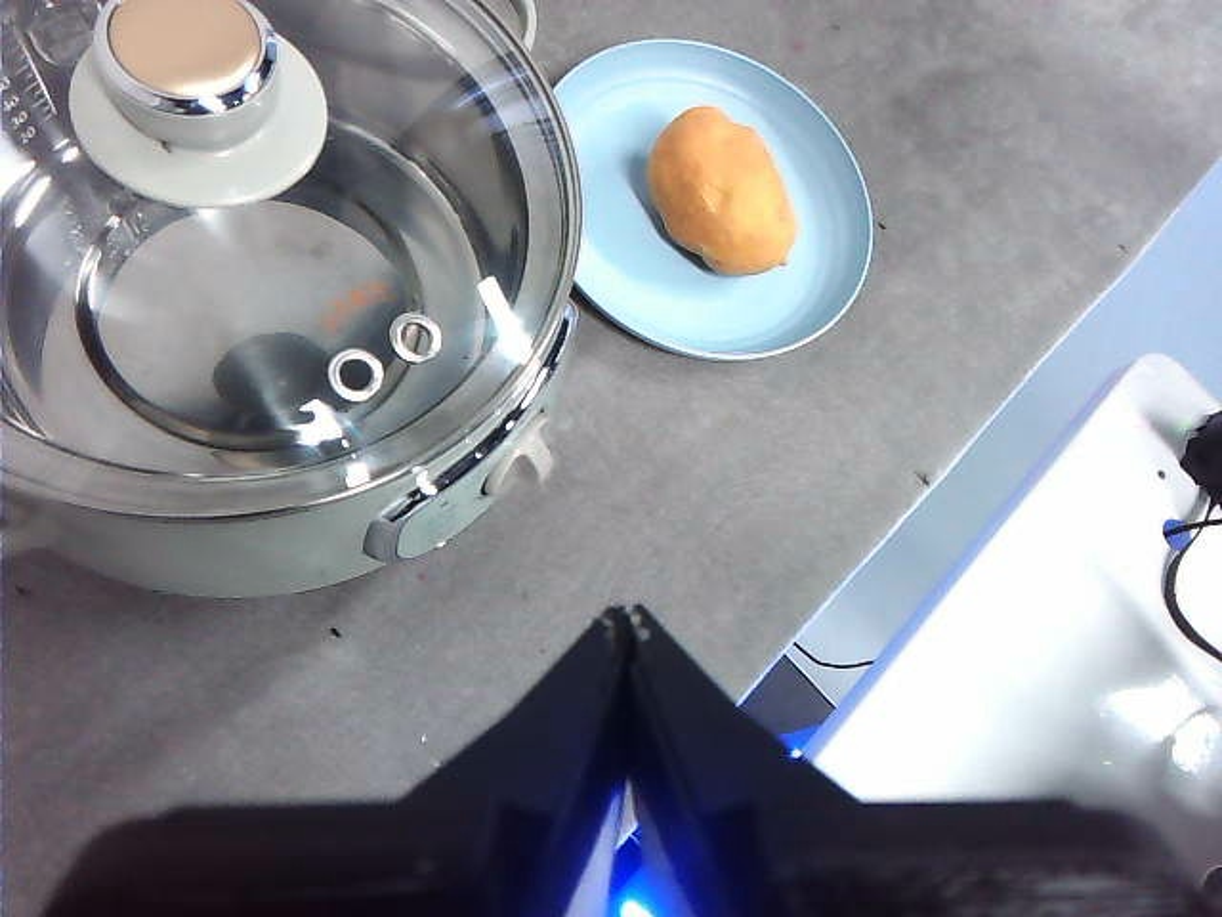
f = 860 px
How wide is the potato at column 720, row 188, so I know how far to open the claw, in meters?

0.069 meters

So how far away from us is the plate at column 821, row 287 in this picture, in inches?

19.7 inches

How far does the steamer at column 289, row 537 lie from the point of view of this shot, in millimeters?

283 millimeters

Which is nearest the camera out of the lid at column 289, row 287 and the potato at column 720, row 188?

the lid

